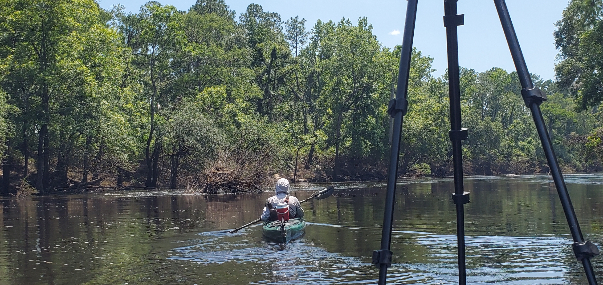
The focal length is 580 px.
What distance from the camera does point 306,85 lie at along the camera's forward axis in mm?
69368

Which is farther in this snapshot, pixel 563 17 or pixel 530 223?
pixel 563 17

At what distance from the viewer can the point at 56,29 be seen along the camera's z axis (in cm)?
3966

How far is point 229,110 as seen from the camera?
51612mm

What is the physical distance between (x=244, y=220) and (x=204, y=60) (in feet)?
126

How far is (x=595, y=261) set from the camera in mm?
9526

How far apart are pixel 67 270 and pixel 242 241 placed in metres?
4.32

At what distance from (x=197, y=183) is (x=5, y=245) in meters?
24.1

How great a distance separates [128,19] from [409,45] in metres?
57.6

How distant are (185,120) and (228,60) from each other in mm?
15065

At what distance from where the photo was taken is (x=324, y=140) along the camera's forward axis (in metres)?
57.3

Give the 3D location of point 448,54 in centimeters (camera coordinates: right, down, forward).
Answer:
(79, -47, 309)

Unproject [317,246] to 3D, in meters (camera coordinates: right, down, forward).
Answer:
(0.37, 2.30, 12.86)

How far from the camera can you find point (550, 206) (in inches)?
862

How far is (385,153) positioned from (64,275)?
55.0 metres

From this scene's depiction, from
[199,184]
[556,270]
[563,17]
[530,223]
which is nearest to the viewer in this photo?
[556,270]

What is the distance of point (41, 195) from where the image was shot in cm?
3885

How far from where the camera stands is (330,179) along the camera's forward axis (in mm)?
57690

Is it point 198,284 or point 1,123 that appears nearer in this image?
point 198,284

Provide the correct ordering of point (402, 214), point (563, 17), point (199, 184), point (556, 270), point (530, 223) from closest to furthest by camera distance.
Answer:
1. point (556, 270)
2. point (530, 223)
3. point (402, 214)
4. point (199, 184)
5. point (563, 17)

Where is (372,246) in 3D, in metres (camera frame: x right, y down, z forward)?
(1.53, 2.23, 12.33)

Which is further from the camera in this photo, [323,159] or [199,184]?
[323,159]

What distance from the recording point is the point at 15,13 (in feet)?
124
